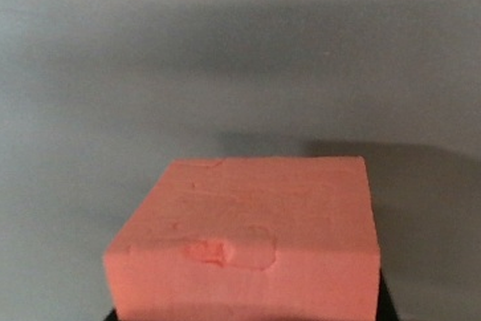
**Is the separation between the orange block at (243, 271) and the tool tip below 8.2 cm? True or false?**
true

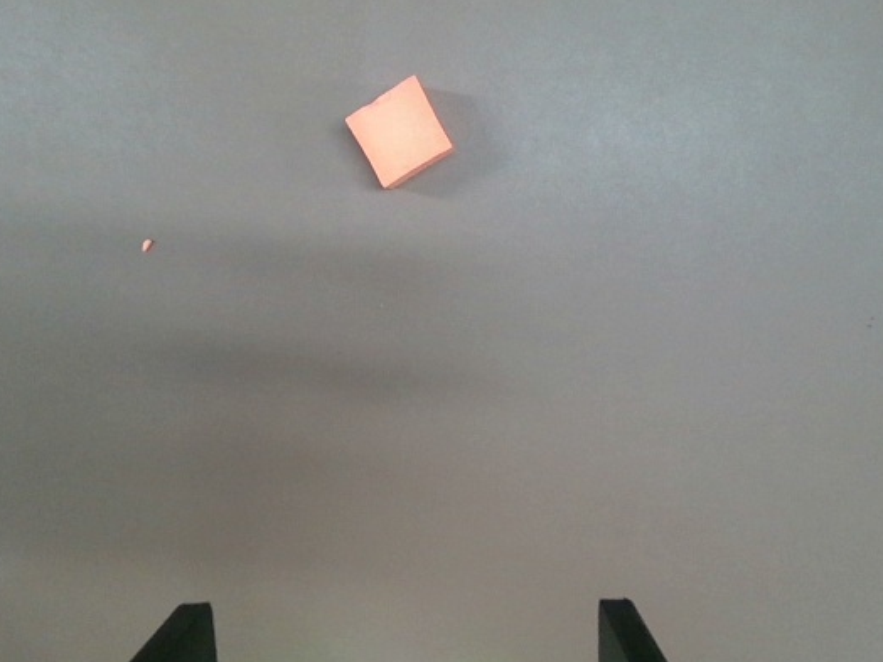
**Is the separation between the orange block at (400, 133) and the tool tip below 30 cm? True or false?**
false

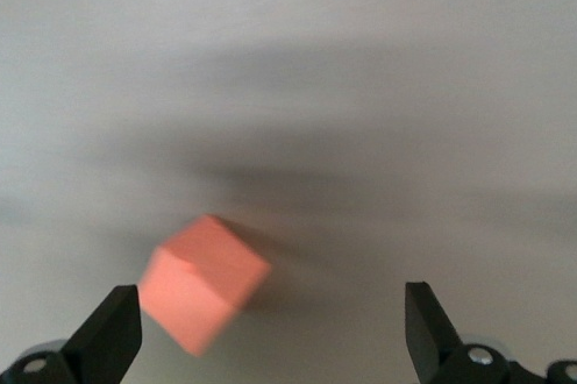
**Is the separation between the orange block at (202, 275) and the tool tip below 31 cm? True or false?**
true

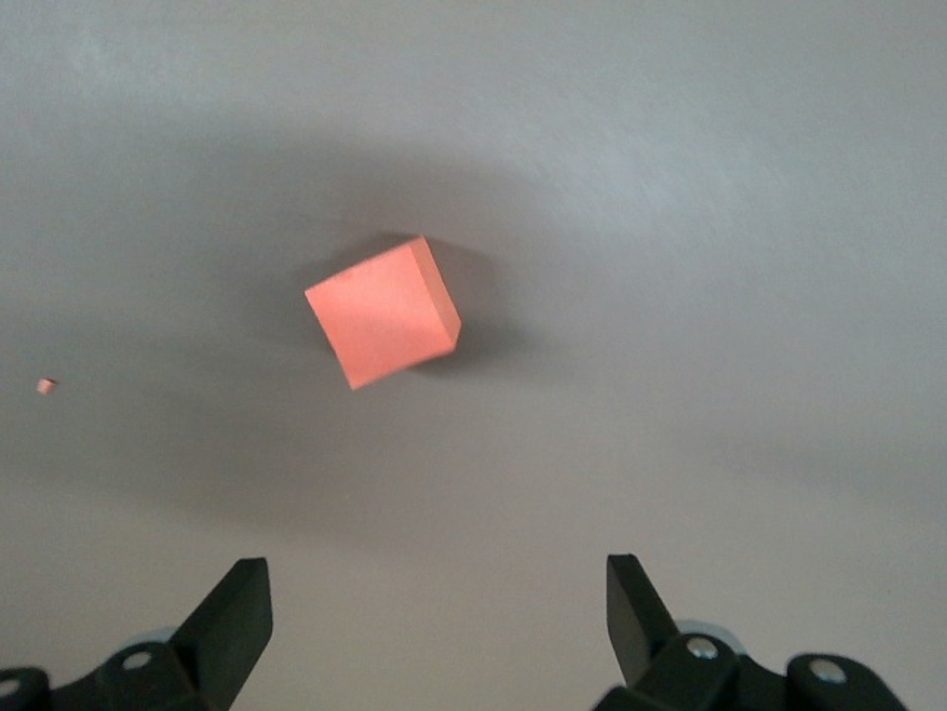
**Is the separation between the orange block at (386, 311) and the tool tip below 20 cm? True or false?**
true

